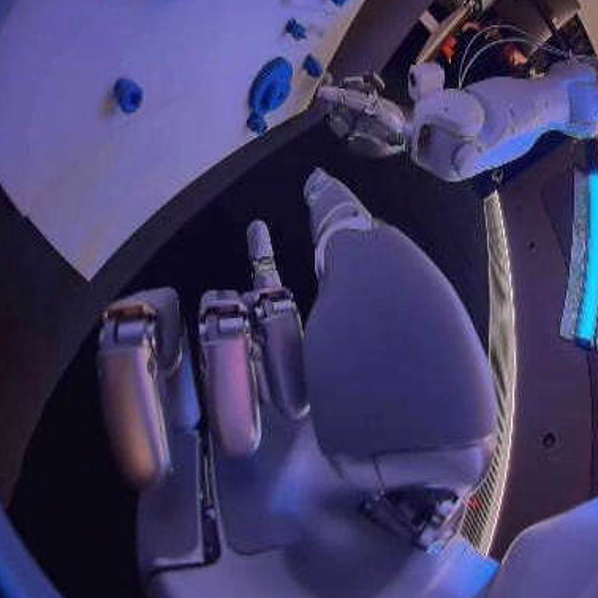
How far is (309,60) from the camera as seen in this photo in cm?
20.5

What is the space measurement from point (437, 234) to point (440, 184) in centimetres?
46.7

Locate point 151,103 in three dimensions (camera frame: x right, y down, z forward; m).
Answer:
(-0.104, -0.101, 0.100)

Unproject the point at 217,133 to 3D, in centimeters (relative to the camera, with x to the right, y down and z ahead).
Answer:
(-9.2, -14.1, 19.4)

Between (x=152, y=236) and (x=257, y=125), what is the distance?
174mm

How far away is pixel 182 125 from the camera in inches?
5.66

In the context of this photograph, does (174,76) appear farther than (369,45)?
No

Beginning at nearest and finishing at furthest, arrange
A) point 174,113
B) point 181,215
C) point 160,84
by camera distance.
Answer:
point 160,84 < point 174,113 < point 181,215

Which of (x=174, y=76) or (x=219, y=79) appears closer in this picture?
(x=174, y=76)

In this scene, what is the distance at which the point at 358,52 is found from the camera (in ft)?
0.956

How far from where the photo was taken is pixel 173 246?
10.91 inches

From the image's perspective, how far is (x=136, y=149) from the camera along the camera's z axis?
11.9cm

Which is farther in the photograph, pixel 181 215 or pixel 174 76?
pixel 181 215

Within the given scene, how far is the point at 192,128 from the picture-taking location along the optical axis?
15.7 centimetres

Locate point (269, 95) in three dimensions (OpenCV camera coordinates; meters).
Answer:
(-0.036, -0.177, 0.189)

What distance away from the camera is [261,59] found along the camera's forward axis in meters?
0.153

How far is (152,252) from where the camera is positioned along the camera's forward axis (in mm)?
256

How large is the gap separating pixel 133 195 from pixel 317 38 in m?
0.252

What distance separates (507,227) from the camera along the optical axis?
136.9 centimetres

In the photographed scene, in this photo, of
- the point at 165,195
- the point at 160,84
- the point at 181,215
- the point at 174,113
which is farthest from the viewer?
the point at 181,215

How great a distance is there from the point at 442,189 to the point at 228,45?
1.696 metres

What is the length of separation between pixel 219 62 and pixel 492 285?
2.078 metres

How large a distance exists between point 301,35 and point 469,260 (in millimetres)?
1673
